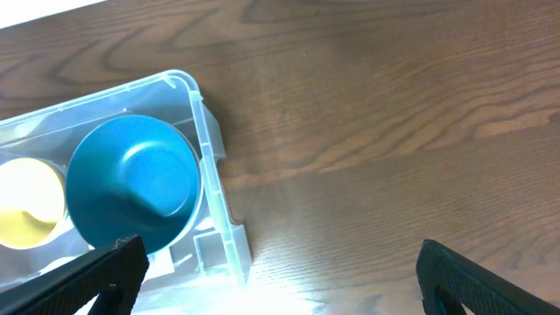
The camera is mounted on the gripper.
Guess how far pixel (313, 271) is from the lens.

399 millimetres

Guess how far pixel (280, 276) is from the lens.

403 millimetres

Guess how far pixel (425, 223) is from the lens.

390 millimetres

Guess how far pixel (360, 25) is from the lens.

421 millimetres

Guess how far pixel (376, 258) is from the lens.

392 millimetres

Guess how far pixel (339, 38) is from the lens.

422 millimetres

